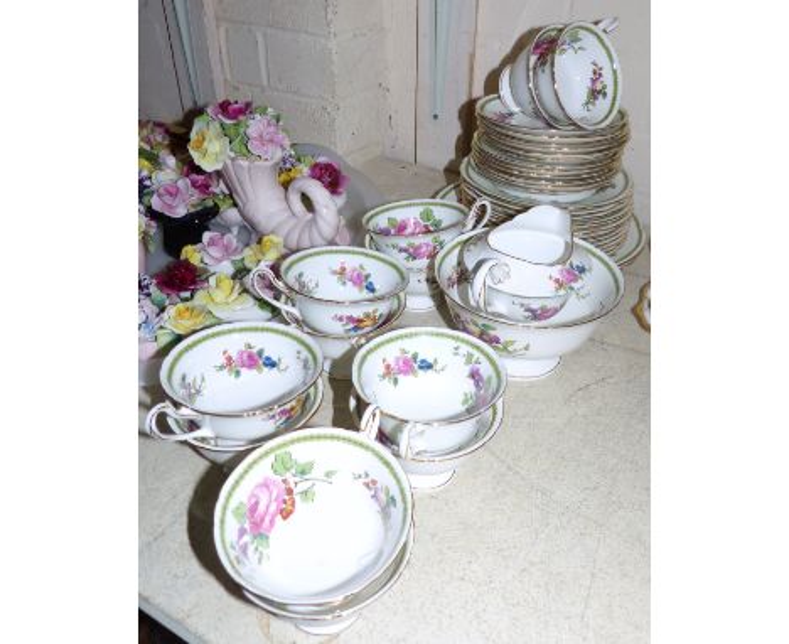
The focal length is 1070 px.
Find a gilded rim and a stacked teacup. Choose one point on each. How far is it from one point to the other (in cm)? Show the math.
Gilded rim: at (304, 439), depth ≈ 53.7 cm
Stacked teacup: at (316, 525), depth ≈ 53.8 cm
Offset in the image plane ≈ 4.4 cm
Depth offset = 53.8 - 53.7 = 0.1 cm
Straight-line distance = √(offset in the image plane² + depth offset²) = √(4.4² + 0.1²) = 4.4 cm
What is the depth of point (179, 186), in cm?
76.8
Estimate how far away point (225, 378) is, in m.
0.626
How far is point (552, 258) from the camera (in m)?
0.664
